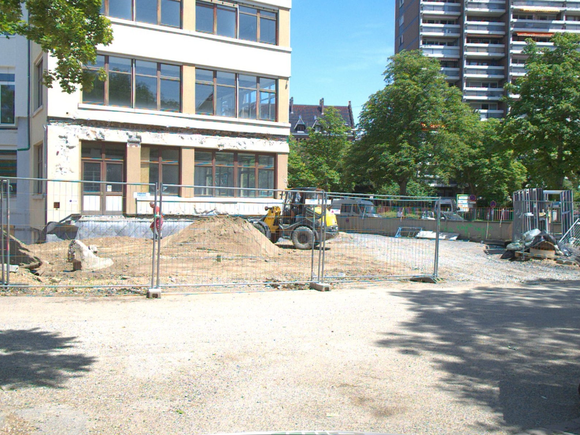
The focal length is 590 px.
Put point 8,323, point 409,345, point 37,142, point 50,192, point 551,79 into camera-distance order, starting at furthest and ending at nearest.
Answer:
point 551,79 > point 37,142 > point 50,192 > point 8,323 > point 409,345

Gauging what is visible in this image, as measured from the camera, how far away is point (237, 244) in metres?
21.5

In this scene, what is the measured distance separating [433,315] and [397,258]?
12008 mm

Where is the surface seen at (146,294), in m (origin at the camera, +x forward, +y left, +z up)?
(11.08, 2.71, -1.39)

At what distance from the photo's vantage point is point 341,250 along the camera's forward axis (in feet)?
79.1

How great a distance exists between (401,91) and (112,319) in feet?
121

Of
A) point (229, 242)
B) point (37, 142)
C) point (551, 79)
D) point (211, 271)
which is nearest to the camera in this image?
point (211, 271)

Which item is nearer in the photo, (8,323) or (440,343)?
(440,343)

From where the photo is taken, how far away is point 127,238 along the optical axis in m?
24.0

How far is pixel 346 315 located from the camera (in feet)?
30.6

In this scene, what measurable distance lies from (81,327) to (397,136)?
37168 millimetres

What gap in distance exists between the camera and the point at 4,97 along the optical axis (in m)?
39.5

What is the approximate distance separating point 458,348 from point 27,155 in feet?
102

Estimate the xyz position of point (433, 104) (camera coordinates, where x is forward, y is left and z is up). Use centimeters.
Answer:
(4376, -1073, 807)

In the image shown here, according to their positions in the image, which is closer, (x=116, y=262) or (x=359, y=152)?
(x=116, y=262)

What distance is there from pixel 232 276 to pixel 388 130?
102ft

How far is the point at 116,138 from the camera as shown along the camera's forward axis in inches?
1149

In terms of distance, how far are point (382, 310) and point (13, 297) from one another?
639cm

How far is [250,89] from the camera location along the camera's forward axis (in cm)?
3751

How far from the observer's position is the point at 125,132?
2946cm

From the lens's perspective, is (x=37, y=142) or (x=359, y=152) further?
(x=359, y=152)

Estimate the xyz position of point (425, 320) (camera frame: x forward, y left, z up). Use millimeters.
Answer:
(8948, -2069, -1501)

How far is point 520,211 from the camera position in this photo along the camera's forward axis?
76.1ft
